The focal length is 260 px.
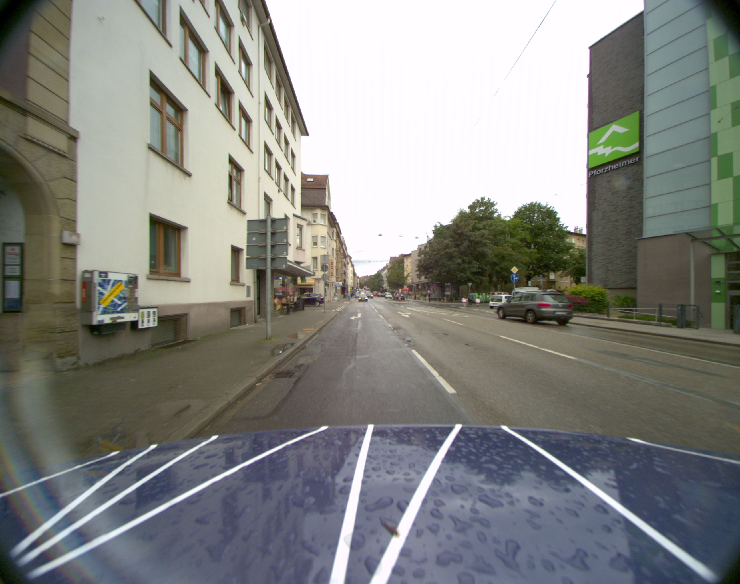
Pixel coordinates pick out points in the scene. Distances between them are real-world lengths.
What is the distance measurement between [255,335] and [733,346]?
15.8 meters

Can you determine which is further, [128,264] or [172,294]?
[172,294]

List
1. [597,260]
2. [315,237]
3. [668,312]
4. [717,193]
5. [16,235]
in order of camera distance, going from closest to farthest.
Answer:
1. [16,235]
2. [668,312]
3. [717,193]
4. [597,260]
5. [315,237]

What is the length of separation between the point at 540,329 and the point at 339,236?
1986 inches

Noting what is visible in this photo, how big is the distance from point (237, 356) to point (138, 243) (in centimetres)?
355

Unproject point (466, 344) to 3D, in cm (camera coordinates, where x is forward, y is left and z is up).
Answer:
(826, -303, -158)

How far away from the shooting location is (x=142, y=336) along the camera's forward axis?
20.7ft

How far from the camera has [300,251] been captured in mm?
20860

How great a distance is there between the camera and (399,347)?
8.27m

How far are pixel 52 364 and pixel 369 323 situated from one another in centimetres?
1124

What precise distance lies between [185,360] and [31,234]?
348 cm

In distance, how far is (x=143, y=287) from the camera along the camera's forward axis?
21.0ft

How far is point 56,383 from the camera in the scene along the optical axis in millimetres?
4462

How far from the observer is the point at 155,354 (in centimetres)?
661

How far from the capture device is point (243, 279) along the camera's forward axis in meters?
11.7

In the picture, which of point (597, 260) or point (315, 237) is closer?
point (597, 260)

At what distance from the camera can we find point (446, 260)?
39362 millimetres

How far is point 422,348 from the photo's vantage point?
8.08 metres

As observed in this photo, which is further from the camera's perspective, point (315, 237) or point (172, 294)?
point (315, 237)

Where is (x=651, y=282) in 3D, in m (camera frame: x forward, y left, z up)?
(16.32, -17.60, 0.78)

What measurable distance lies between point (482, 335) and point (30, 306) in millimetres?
11449

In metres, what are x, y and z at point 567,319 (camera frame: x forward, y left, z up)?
(11.41, -8.58, -1.09)

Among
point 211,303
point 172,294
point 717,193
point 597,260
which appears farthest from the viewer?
point 597,260
